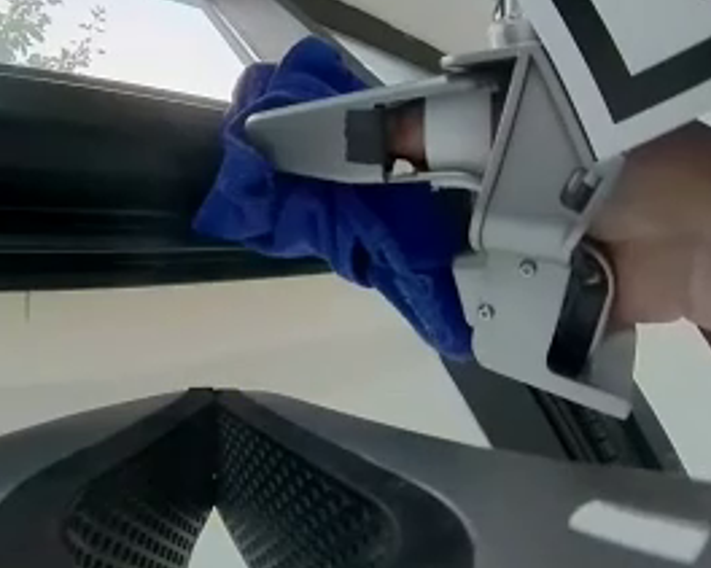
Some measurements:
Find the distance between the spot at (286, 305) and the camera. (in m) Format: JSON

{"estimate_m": 0.305}

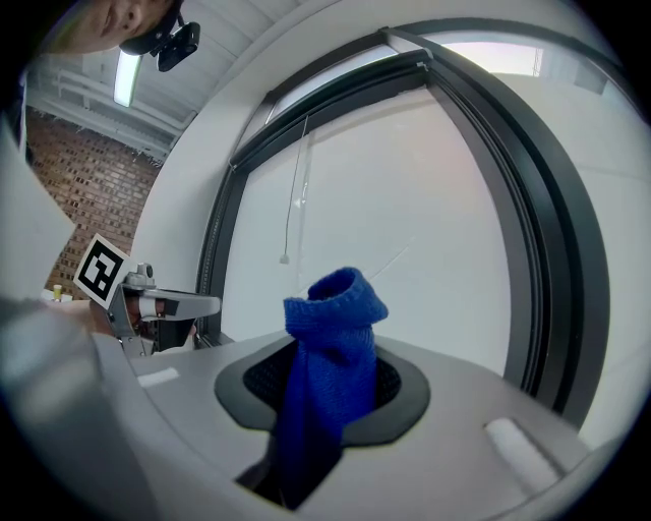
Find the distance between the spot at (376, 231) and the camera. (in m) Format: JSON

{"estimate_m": 0.276}

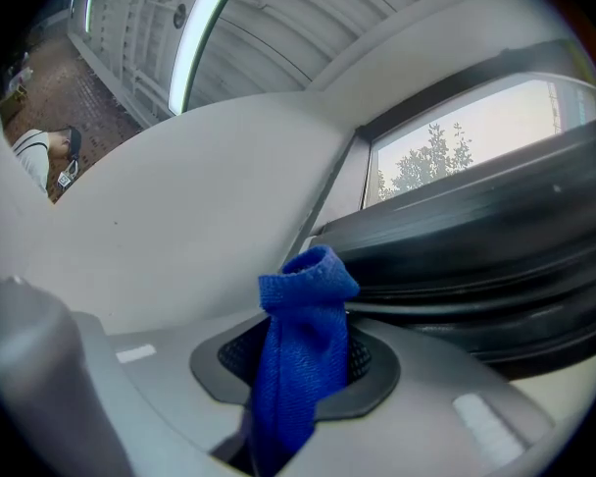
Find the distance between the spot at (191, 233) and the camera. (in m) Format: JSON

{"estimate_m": 0.146}

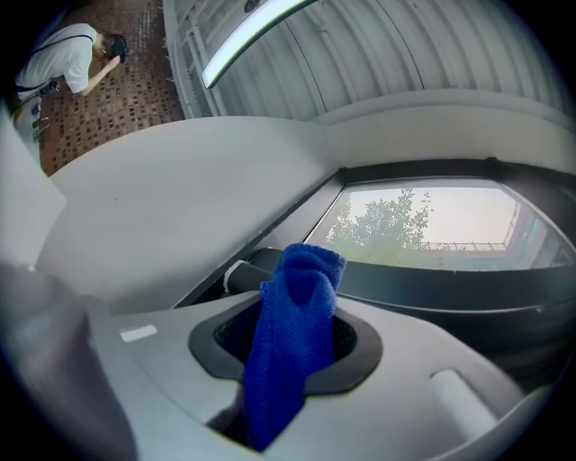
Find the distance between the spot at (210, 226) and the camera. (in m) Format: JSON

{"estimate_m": 0.229}

